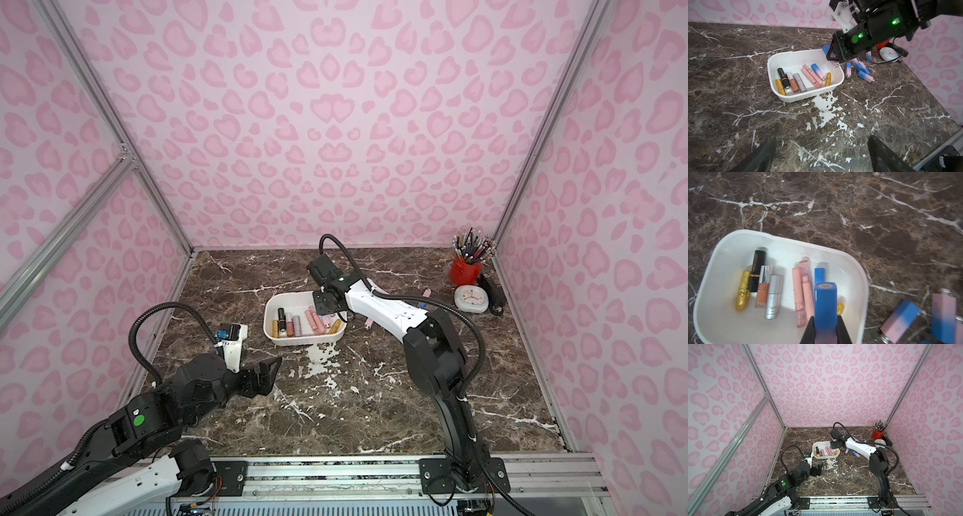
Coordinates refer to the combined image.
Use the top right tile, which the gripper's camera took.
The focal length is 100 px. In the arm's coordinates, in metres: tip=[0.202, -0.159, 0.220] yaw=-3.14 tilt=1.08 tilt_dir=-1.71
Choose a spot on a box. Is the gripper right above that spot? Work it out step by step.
Box: pixel (804, 96)
Going straight down, the gripper lands at: (803, 149)
Gap right in the image: about -0.016 m
Gap up in the image: about 0.128 m
Image right, in the arm's axes = (cos(yaw), sin(yaw)) = (cos(-3.14), sin(-3.14)) = (-1.000, -0.002)
Image up, in the arm's axes = (-sin(yaw), cos(yaw)) = (0.002, -1.000)
Move = gap right * image right + gap up * image up = -0.016 * (-1.000, -0.002) + 0.128 * (0.002, -1.000) = (0.016, -0.128) m
New position = tip + move = (0.202, -0.159) + (0.016, -0.128) = (0.218, -0.287) m
Distance to move = sqrt(0.016^2 + (-0.128)^2) = 0.129 m
Lined up (within 0.02 m)? 0.129 >= 0.02, so no
